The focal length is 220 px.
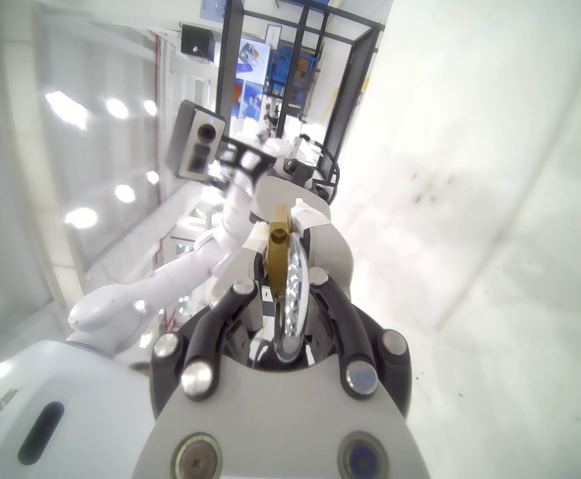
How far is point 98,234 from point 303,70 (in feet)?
15.807

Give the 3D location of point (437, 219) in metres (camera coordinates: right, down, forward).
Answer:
(0.166, -0.011, 0.233)

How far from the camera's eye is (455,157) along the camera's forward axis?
0.725 ft

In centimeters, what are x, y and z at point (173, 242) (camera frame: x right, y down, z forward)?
(-292.9, 35.0, 560.8)

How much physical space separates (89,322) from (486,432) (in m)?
0.527

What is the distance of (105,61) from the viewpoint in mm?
3272

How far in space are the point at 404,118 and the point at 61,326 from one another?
5225mm

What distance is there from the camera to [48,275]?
10.121ft

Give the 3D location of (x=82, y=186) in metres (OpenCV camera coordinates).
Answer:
(-3.334, -0.705, 3.407)

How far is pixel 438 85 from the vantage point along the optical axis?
0.259 meters

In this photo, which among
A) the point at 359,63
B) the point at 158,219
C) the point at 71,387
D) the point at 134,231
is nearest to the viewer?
the point at 71,387

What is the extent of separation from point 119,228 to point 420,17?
17.789 feet

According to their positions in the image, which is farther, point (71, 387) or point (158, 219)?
point (158, 219)

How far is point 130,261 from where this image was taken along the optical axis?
4414 mm

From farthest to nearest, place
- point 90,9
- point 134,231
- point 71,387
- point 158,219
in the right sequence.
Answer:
1. point 158,219
2. point 134,231
3. point 90,9
4. point 71,387

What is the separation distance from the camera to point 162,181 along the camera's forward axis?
5.265 meters

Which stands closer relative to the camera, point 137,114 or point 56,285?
point 56,285

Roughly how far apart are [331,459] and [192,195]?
20.920 feet

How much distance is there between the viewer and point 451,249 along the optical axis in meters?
0.210

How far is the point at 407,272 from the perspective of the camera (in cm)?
26.5

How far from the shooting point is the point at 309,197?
0.185 metres

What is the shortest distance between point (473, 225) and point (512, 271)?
0.170 feet
